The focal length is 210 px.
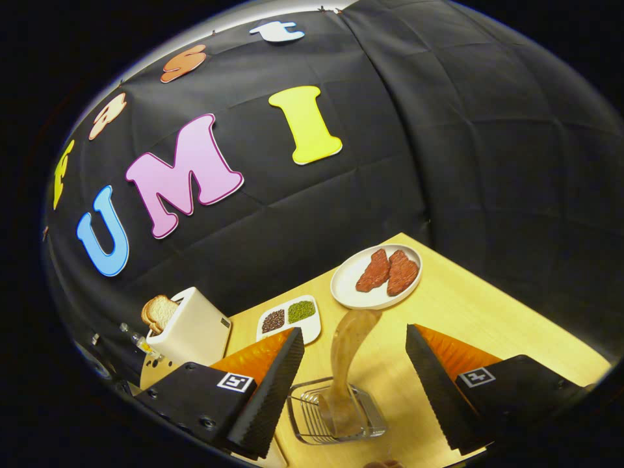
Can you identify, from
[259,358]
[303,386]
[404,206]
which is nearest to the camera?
[259,358]

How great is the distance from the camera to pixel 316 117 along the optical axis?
59.3cm

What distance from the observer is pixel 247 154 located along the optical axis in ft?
1.859

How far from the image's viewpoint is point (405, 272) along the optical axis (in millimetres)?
375

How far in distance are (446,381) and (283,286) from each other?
2.144ft

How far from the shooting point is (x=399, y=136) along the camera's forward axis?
0.682 metres

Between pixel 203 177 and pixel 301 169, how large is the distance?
31.0 centimetres

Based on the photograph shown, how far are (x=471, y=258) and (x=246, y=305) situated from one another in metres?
0.932

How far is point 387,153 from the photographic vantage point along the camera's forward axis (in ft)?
2.242

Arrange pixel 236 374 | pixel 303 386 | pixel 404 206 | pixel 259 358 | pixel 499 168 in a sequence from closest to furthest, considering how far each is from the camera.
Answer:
pixel 236 374 → pixel 259 358 → pixel 303 386 → pixel 499 168 → pixel 404 206

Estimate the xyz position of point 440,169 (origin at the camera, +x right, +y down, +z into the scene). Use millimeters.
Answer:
(470, -283, 642)

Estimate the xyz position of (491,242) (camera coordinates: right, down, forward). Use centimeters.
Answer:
(70.0, 3.3, 60.0)

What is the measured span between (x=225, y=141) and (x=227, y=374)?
0.648 metres

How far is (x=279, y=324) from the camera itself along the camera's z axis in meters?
0.422

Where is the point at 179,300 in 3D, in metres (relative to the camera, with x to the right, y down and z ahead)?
(-0.352, 0.184, 0.429)

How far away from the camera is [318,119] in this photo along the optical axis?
59.7cm

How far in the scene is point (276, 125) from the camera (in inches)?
22.42

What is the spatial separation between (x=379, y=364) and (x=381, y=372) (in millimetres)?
15

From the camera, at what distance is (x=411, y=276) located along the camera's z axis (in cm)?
35.5

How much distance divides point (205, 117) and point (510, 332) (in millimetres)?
918

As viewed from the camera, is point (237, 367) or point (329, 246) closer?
point (237, 367)

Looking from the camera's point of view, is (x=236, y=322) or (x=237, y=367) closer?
(x=237, y=367)

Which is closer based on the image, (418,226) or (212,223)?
(212,223)
